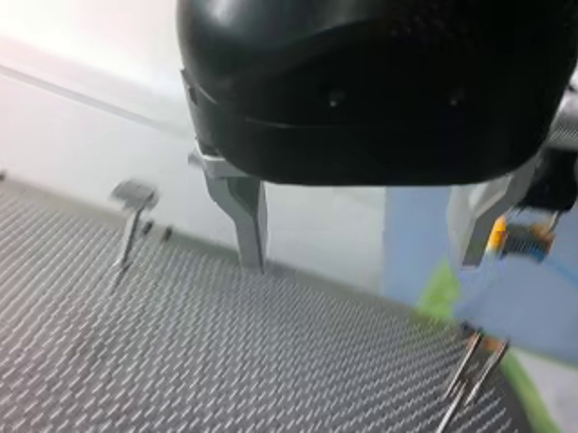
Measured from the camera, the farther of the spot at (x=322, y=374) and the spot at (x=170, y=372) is the spot at (x=322, y=374).
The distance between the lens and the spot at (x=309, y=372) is 24.3 in.
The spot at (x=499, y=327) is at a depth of 41.3 in.
